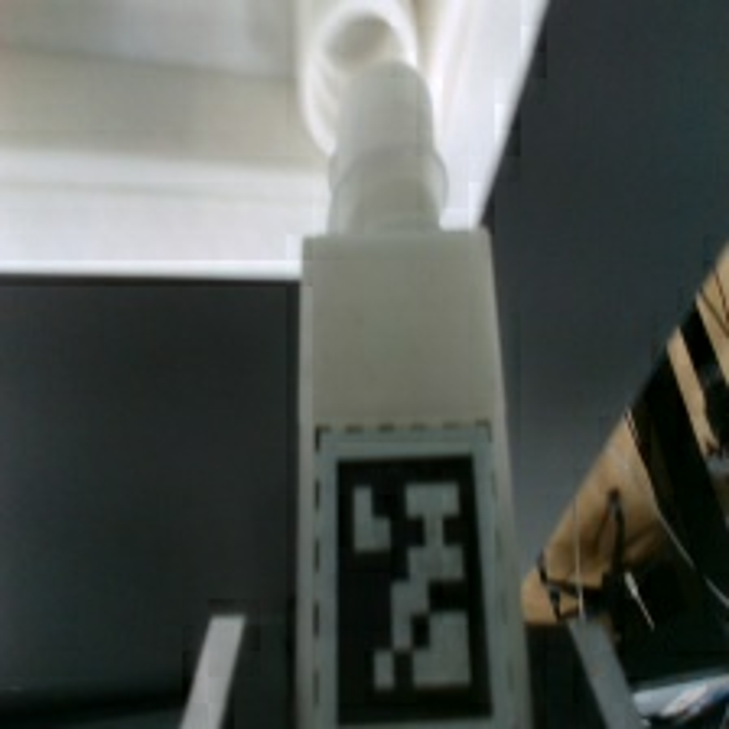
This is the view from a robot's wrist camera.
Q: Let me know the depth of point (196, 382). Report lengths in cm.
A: Looks like 24.2 centimeters.
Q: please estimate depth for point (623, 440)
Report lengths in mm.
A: Roughly 1776 millimeters from the viewpoint.
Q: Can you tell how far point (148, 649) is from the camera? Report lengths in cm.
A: Estimated at 38.1 centimeters.
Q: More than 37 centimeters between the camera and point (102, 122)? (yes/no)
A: no
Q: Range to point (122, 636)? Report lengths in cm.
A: That's 36.4 centimeters.
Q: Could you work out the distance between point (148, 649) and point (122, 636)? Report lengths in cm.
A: Roughly 2.2 centimeters in a straight line.
